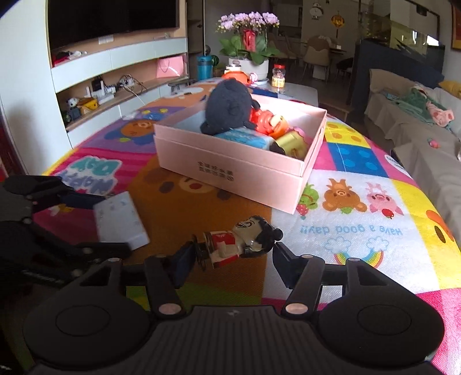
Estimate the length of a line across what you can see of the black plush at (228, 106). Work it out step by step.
Physical size ≈ 6.7 cm
Opposite edges: (206, 106), (251, 108)
Size in the image = √((251 - 206)² + (108 - 106)²) = 45 px
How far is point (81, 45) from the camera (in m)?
1.088
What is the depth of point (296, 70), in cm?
358.0
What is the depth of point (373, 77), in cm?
135.9
